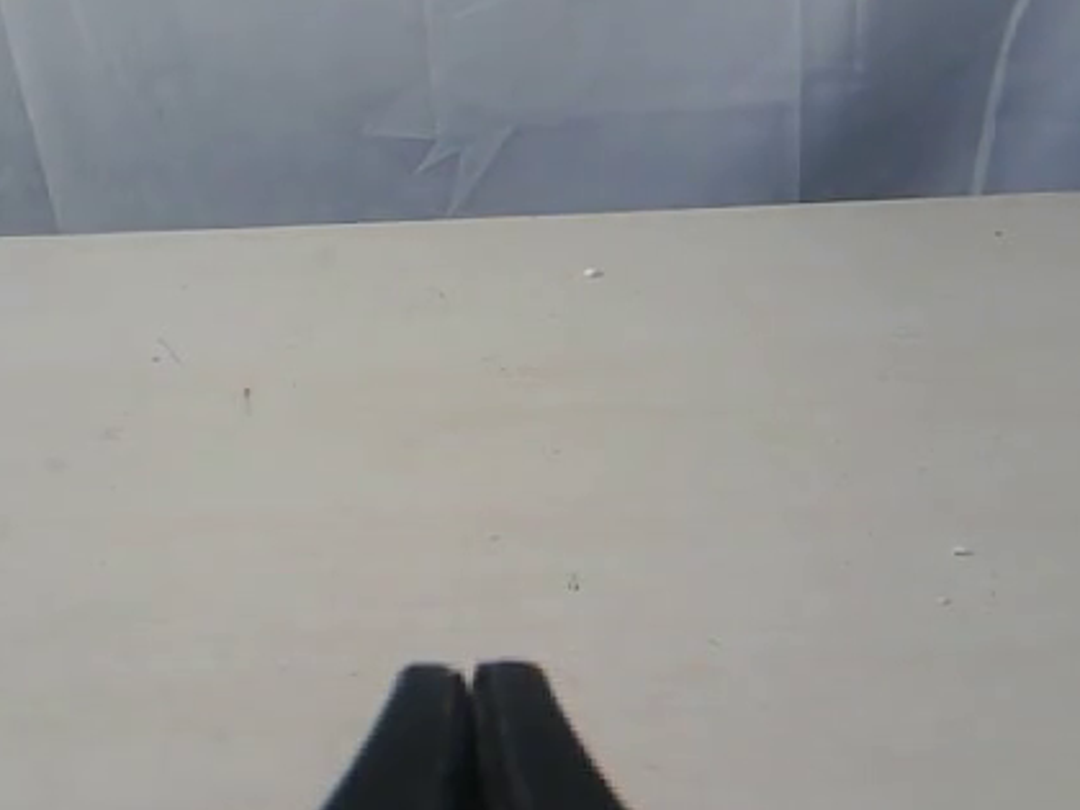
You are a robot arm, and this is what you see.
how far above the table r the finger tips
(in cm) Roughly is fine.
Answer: I'd estimate 18 centimetres.
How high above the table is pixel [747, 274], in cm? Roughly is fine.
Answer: It's 0 centimetres up.
